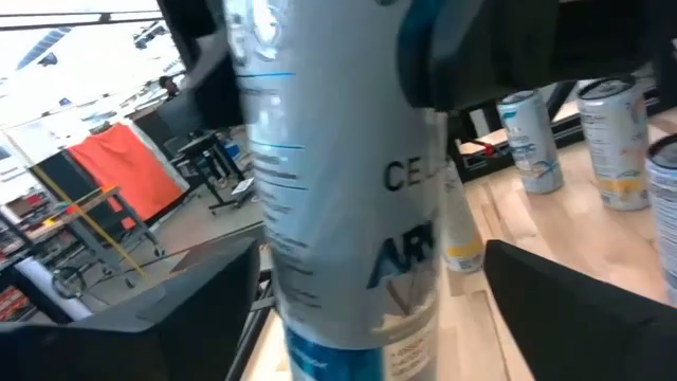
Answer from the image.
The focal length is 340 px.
**Question:** I'm teleoperating. How do I nudge the gripper in its own frame to get to the white can at 463,253? Use a full sentence.
**Answer:** The arm brings its fingertips to the white can at 463,253 by translating the gripper 146 mm to the right, 167 mm down and 291 mm forward.

**Question:** How far in front of the end effector tip, along its axis, is the silver can at 659,162? Use a full sentence.
**Answer:** The forward distance from the fingertips along the gripper's axis to the silver can at 659,162 is 141 mm.

**Question:** You're looking through the wrist camera. How would you move to aim straight at the canned beverage at 611,110? Use a full sentence.
**Answer:** Lining the jaws up with the canned beverage at 611,110 requires a translation of 279 mm to the right and 15 mm up.

**Question:** The silver can at 659,162, left of the hand or right of it? Use a full sentence.
**Answer:** For alignment with the silver can at 659,162, the direction of travel is right.

**Question:** Where along the depth axis is the canned beverage at 611,110, counting from the camera? Use a full sentence.
**Answer:** Measured from the camera, the canned beverage at 611,110 is 363 mm away.

